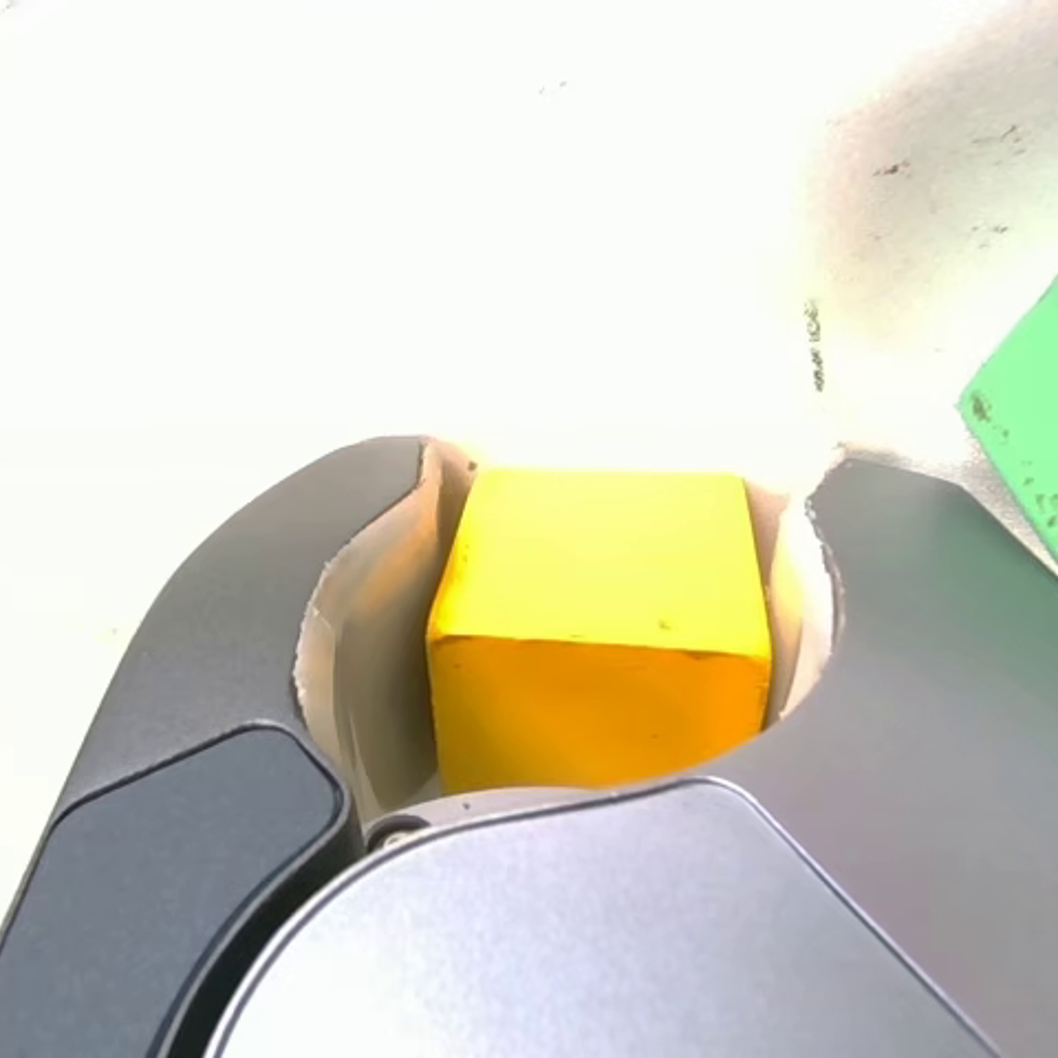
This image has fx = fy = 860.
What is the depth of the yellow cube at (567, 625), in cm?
10.1
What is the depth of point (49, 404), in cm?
14.6
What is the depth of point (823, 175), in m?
0.104
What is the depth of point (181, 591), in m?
0.089
